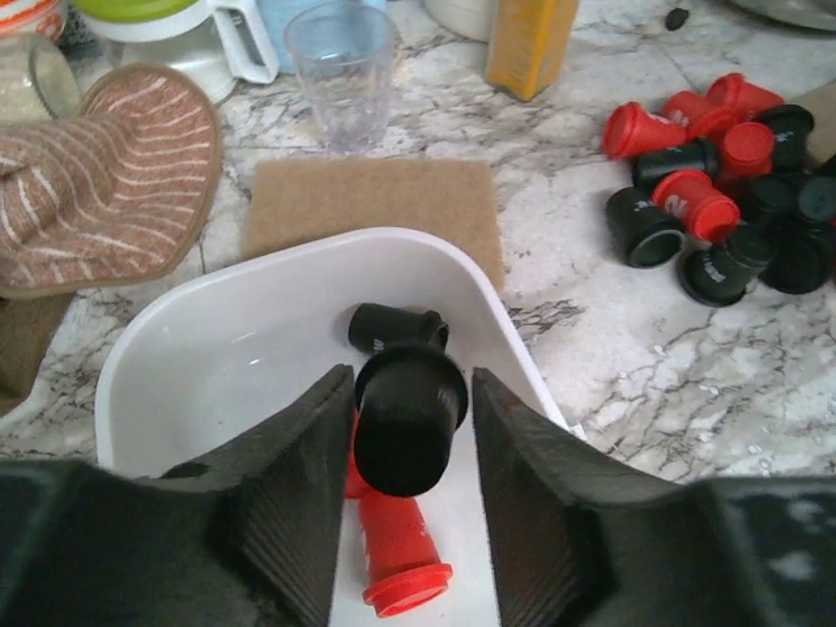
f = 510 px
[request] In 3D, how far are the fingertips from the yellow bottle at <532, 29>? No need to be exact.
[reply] It measures 27 cm.
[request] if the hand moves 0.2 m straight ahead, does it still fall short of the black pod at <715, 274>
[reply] no
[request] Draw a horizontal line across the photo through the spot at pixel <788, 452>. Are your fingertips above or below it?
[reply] The fingertips appear above the spot at pixel <788, 452> in the photo.
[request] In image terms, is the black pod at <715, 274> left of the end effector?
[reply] no
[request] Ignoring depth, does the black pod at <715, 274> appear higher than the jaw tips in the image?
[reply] Yes.
